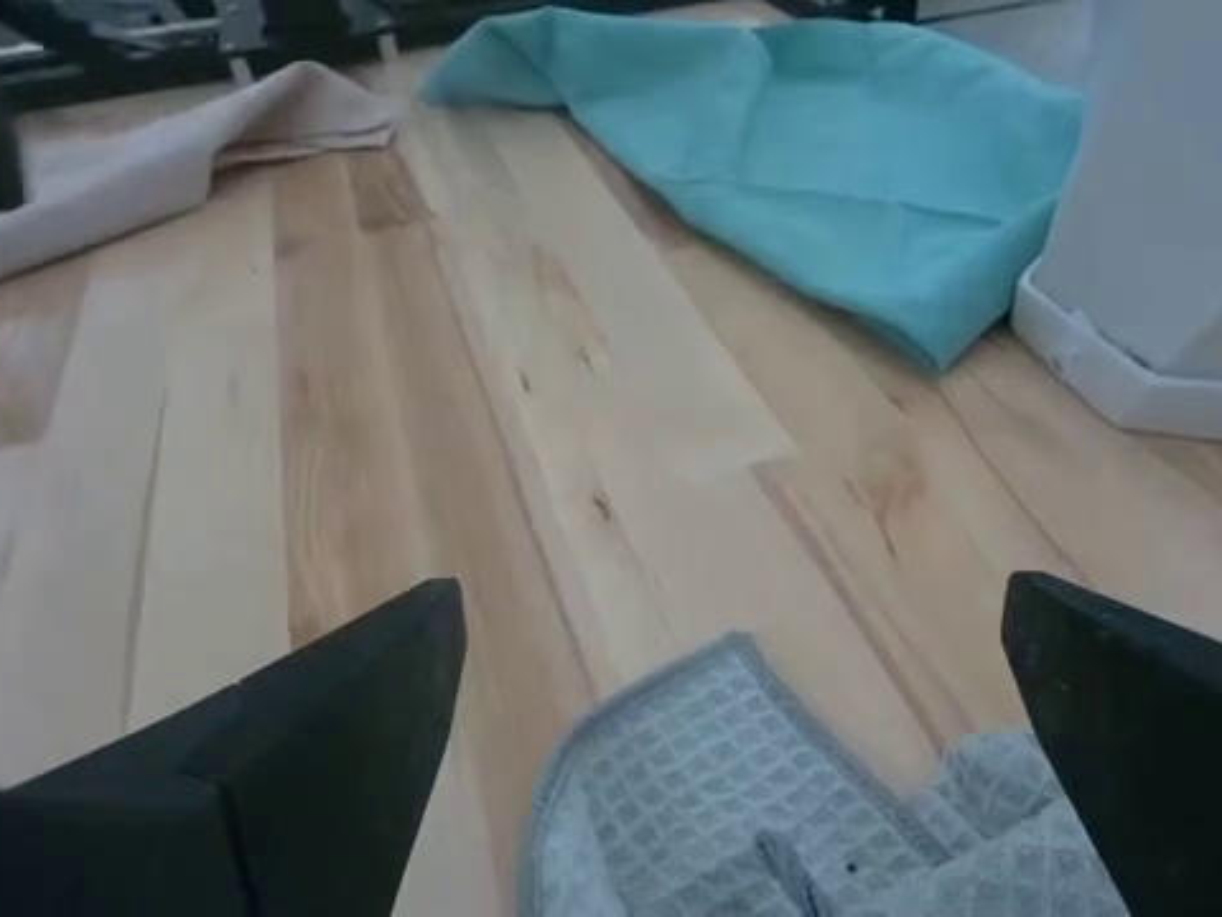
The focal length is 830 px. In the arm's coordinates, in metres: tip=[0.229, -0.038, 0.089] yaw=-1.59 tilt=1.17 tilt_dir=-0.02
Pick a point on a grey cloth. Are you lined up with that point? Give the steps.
Grey cloth: pixel (729, 790)
Going straight down, the gripper lands at: (712, 874)
Offset right in the picture ~ 0.005 m
Offset up in the picture ~ 0.019 m
Picture right, in the arm's axes = (cos(yaw), sin(yaw)) = (cos(-1.59), sin(-1.59)) = (-0.019, -1.000)
Picture up, in the arm's axes = (-sin(yaw), cos(yaw)) = (1.000, -0.019)
Move = offset right * picture right + offset up * picture up = 0.005 * (-0.019, -1.000) + 0.019 * (1.000, -0.019) = (0.019, -0.005) m
Goal = tip + move = (0.229, -0.038) + (0.019, -0.005) = (0.248, -0.043) m
Length of the move = sqrt(0.019**2 + (-0.005)**2) = 0.01965 m
Lined up (within 0.02 m)? 0.01965 < 0.02, so yes
